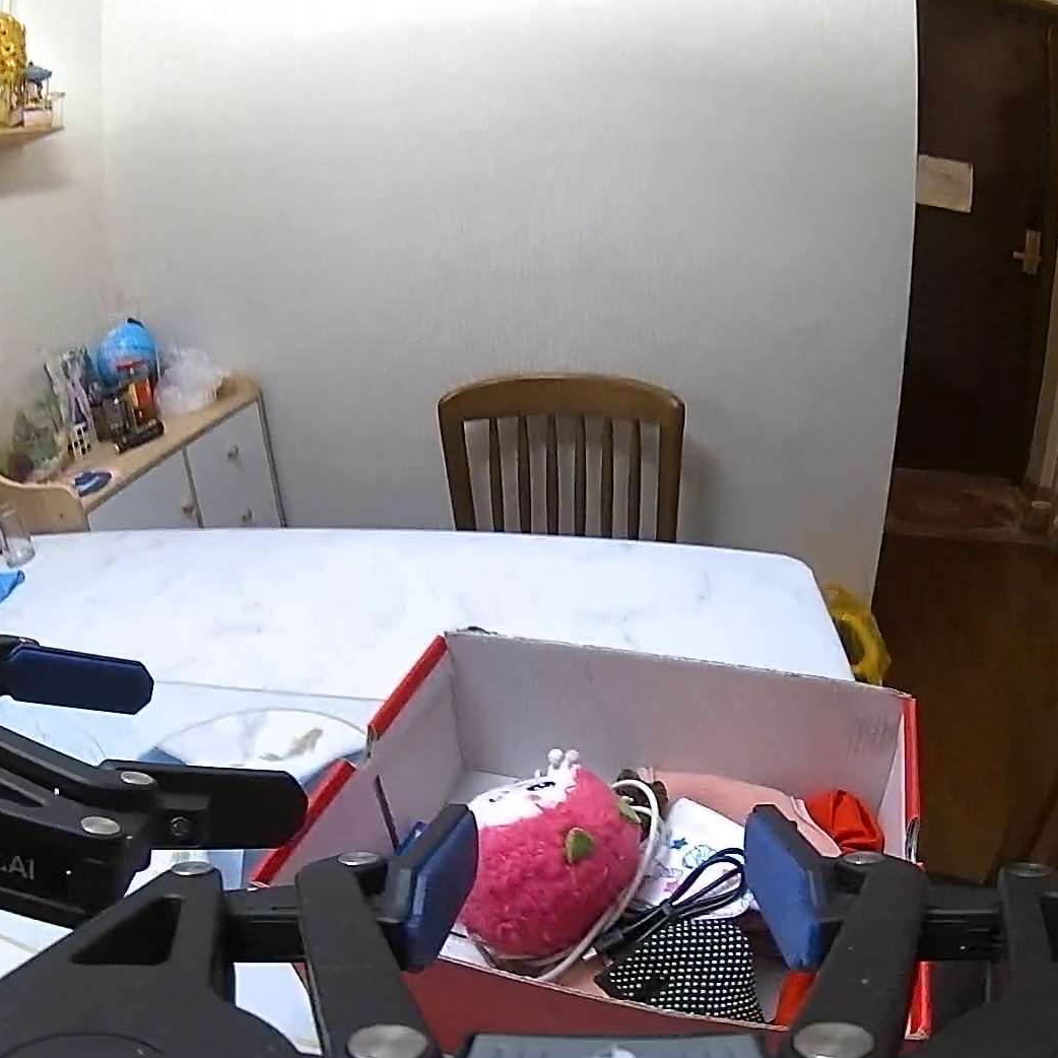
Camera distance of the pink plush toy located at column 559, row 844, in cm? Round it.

33 centimeters

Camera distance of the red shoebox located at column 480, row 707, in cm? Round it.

48 centimeters

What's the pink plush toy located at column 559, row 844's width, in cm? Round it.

10 centimeters

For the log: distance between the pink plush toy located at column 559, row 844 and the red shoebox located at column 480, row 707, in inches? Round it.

7 inches

